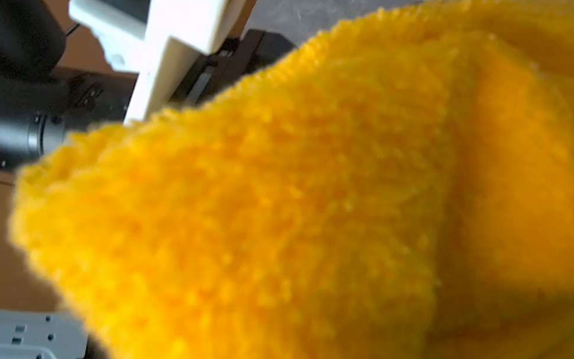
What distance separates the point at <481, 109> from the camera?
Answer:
5.9 centimeters.
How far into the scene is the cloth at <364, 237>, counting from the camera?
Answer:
5.5 centimeters.
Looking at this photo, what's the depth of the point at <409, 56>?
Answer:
6.0 centimeters.
